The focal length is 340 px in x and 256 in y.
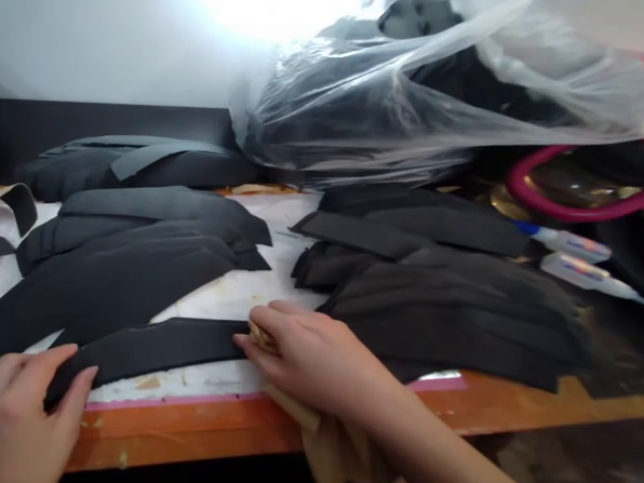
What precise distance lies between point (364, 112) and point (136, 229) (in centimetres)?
24.1

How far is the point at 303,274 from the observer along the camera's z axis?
36.0 cm

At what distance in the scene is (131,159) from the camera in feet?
1.111

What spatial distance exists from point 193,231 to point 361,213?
0.603 feet

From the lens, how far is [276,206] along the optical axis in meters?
0.438

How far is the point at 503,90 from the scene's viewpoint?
0.480 m

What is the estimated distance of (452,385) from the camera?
36.9 cm

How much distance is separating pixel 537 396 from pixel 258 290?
271 mm

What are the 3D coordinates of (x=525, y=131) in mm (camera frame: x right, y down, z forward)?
(155, -121, 360)

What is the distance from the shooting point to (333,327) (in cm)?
27.7

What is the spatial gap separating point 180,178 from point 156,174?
0.031 m

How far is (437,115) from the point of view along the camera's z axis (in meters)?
0.328

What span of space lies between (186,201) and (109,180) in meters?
0.097

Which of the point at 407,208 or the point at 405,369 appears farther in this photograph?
the point at 407,208

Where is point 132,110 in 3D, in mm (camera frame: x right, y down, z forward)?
(-283, -276, 465)

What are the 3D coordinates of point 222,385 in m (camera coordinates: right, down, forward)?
(-0.079, 0.158, 0.273)

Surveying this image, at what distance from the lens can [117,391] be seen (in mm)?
232

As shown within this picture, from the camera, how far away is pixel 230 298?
327 mm

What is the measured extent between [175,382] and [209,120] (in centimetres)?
49.4
